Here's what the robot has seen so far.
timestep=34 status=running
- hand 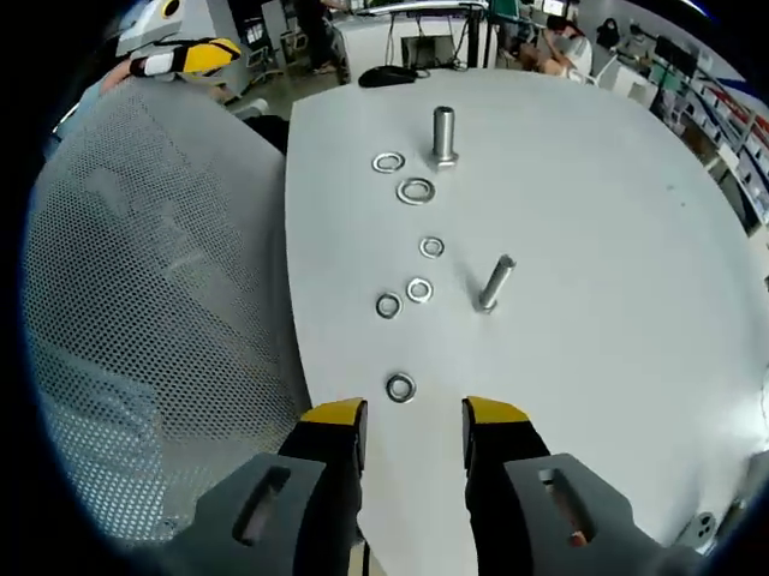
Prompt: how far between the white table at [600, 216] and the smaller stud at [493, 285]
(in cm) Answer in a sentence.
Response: My estimate is 18.6 cm.

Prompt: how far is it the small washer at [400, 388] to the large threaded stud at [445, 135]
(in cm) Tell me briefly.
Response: Estimated: 21.6 cm.

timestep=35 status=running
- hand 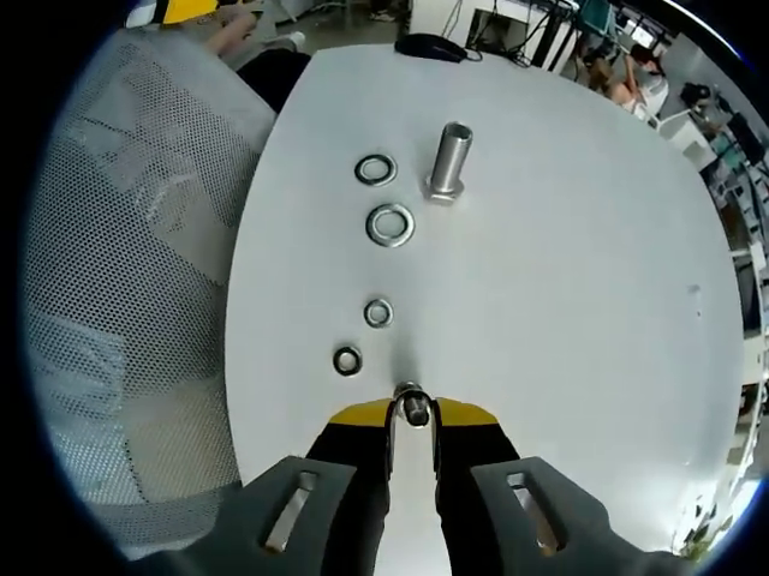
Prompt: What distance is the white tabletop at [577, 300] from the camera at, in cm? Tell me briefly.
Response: Approximately 17.7 cm.

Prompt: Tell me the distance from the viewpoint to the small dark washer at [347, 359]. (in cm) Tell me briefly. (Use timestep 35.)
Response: About 16.0 cm from the camera.

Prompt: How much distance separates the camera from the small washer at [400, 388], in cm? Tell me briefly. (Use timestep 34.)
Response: Estimated at 15.9 cm.

